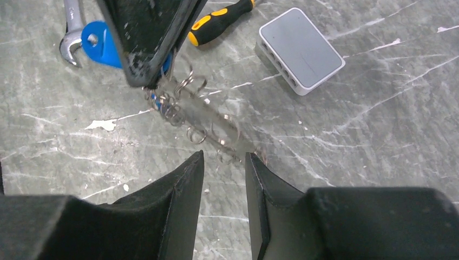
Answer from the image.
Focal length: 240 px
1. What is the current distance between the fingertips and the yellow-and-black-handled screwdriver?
~8.2 inches
